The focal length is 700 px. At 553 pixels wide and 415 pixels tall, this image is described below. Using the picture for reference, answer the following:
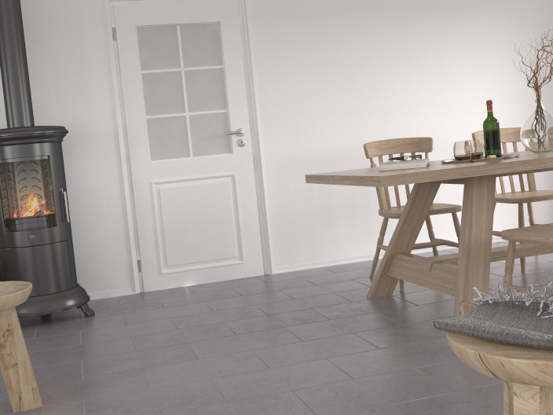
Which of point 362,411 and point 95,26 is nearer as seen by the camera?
point 362,411

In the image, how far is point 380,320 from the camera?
3.54 metres

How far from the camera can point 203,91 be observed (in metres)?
4.95

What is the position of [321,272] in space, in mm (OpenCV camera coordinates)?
(323, 464, 5027)

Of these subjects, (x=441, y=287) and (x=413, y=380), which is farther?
(x=441, y=287)

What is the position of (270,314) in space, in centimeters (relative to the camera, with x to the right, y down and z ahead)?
(-3, 59, 387)

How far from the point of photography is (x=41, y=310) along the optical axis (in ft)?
13.3

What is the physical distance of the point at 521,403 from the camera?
1.38 meters

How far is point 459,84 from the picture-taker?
549cm

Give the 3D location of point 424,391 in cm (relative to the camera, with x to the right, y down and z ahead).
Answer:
(52, 65, 251)

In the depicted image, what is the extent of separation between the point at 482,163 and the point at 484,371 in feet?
6.78

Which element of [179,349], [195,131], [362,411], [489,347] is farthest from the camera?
[195,131]

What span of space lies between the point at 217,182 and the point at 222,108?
0.53 m

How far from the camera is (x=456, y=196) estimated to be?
5.53 meters

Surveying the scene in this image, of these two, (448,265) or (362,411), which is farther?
(448,265)

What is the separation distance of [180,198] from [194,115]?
0.60 metres

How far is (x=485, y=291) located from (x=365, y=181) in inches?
29.7

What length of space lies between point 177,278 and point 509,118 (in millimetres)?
2923

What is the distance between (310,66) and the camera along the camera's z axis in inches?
202

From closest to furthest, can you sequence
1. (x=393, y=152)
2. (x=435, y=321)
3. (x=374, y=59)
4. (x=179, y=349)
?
1. (x=435, y=321)
2. (x=179, y=349)
3. (x=393, y=152)
4. (x=374, y=59)

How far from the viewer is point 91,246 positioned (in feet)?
15.6

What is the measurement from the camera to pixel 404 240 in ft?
13.0

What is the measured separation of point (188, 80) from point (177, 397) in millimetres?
2784
